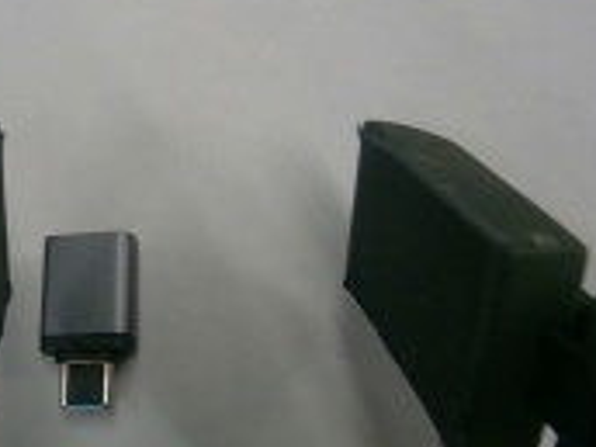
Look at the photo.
the spot at pixel column 490, row 102 z distance from camera (millimetres): 128
distance from camera to the small grey USB adapter (millimetres): 109
